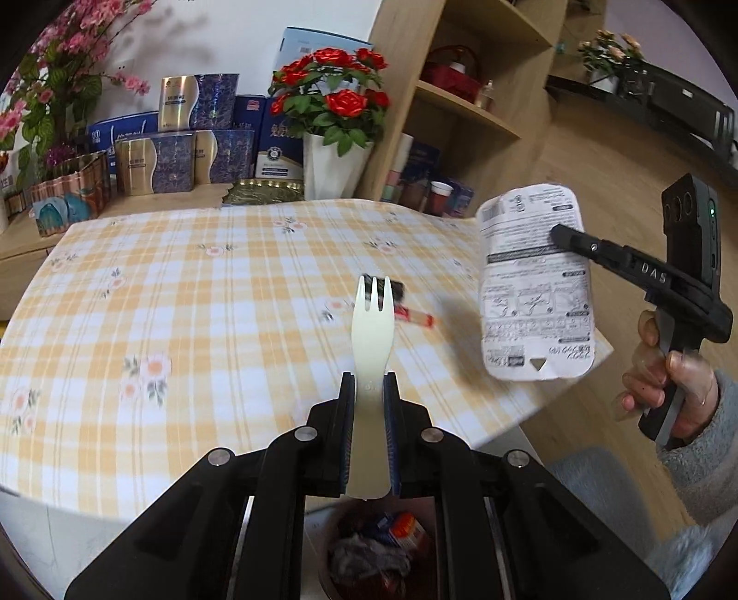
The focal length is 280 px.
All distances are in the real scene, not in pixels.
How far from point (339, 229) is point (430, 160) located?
24.84 inches

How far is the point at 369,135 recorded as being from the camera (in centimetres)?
59.8

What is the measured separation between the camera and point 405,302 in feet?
1.395

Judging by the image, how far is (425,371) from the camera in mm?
329

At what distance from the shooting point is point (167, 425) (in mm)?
192

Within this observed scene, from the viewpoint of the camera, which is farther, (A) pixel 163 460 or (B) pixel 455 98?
(B) pixel 455 98

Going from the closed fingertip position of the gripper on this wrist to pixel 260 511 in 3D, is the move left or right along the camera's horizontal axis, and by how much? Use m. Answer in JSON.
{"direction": "left", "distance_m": 0.023}

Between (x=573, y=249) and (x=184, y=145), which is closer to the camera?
(x=573, y=249)

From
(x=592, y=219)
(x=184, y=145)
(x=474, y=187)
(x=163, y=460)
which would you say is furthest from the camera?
(x=474, y=187)

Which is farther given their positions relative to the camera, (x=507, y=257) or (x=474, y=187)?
(x=474, y=187)

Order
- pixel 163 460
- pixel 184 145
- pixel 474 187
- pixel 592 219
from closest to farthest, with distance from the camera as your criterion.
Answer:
pixel 163 460, pixel 184 145, pixel 592 219, pixel 474 187

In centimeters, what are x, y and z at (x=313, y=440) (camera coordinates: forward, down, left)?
(7.6, 3.9, 1.6)

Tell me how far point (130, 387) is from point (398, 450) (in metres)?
0.277

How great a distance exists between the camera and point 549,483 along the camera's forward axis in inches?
2.08

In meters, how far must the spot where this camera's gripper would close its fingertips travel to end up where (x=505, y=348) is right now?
0.167

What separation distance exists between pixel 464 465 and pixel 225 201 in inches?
27.61

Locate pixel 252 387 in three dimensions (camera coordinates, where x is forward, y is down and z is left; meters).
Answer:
(0.254, 0.078, 0.111)

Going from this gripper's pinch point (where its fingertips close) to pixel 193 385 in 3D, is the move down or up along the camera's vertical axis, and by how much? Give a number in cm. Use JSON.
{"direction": "down", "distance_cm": 4.1}

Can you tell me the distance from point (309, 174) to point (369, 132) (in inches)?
7.11

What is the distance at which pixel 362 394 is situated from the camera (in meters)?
0.121

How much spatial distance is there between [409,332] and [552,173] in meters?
0.795

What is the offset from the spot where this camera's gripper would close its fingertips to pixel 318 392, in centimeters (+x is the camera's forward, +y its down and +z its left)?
(14.1, 5.1, 4.7)

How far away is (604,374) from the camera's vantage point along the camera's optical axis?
0.597 metres

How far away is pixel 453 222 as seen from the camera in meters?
0.815

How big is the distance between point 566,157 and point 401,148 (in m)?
0.553

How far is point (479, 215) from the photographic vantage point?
251 millimetres

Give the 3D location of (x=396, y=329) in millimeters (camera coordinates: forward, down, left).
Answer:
(371, 30, -39)
